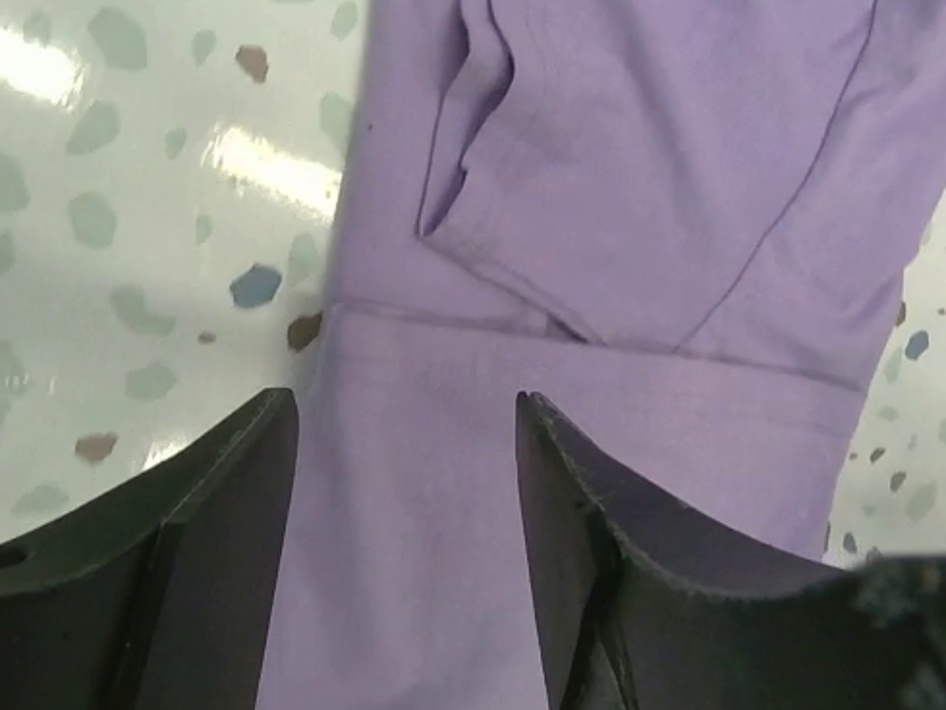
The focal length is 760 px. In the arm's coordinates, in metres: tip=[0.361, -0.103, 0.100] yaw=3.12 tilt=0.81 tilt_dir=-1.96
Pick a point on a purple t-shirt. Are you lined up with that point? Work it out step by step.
Purple t-shirt: at (665, 101)
Going straight down, the gripper lands at: (310, 334)
Error right in the image ≈ 0.129 m
Error up in the image ≈ 0.078 m
Image right, in the arm's axes = (cos(yaw), sin(yaw)) = (cos(3.12), sin(3.12)) = (-1.000, 0.022)
Image up, in the arm's axes = (-sin(yaw), cos(yaw)) = (-0.022, -1.000)
Move = error right × image right + error up × image up = 0.129 × (-1.000, 0.022) + 0.078 × (-0.022, -1.000) = (-0.131, -0.075) m
Target = tip + move = (0.361, -0.103) + (-0.131, -0.075) = (0.230, -0.178) m
Distance to move = √((-0.131)² + (-0.075)²) = 0.151 m
Lined up (within 0.02 m)? 0.151 ≥ 0.02, so no
